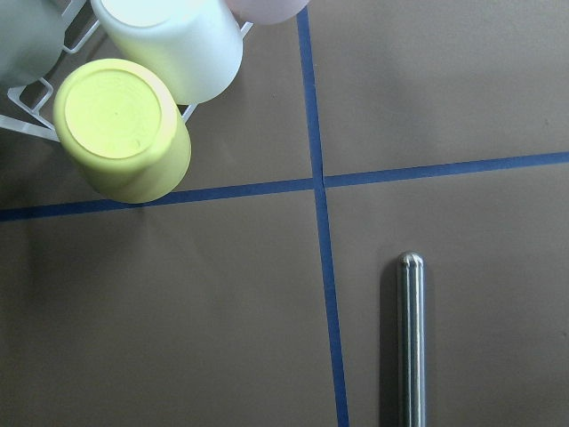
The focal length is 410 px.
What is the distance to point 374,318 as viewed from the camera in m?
0.36

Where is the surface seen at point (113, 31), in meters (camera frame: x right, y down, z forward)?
(-0.084, -0.090, 0.202)

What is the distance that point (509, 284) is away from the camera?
367 millimetres

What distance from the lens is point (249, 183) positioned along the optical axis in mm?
359

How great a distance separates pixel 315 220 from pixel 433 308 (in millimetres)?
131

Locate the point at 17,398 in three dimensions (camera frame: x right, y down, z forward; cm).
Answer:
(-23.4, 16.0, 36.0)

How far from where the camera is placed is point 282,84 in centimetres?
35.7

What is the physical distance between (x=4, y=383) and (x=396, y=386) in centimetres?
34.5

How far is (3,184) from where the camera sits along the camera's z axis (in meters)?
0.35

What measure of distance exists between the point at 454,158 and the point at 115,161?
0.28 m

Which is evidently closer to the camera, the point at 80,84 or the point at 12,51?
the point at 80,84

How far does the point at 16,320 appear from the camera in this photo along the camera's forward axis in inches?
14.07

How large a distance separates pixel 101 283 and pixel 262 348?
0.15 m

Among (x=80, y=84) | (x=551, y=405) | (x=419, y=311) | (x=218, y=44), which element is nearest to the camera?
(x=80, y=84)

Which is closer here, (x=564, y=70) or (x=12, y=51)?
(x=12, y=51)

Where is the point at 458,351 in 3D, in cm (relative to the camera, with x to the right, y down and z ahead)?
(15.4, 12.1, 36.8)

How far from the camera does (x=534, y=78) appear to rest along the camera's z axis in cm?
36.2

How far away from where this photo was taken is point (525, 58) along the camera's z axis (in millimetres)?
361

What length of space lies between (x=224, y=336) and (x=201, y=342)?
0.02 m

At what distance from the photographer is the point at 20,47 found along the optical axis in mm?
255

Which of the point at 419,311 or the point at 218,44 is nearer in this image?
the point at 218,44

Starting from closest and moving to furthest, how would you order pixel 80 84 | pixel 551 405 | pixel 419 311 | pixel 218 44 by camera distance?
pixel 80 84 < pixel 218 44 < pixel 419 311 < pixel 551 405

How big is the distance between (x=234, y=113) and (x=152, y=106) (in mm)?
159
